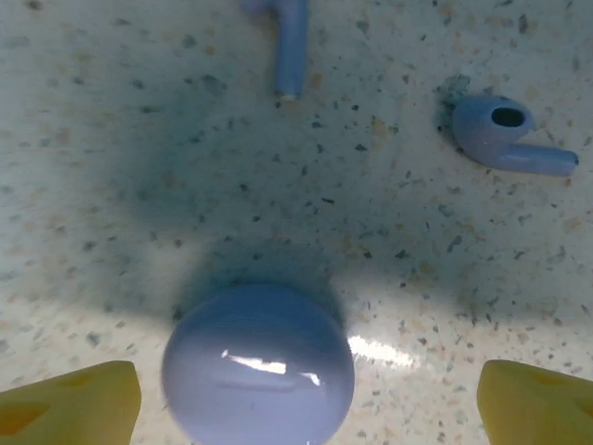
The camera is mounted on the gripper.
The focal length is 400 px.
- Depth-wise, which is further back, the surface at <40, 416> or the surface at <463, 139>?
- The surface at <463, 139>
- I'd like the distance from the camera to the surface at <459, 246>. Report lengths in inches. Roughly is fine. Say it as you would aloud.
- Four inches
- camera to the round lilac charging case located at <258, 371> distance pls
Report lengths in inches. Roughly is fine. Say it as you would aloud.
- Four inches
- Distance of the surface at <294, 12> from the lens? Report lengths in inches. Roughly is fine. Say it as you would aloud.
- Three inches
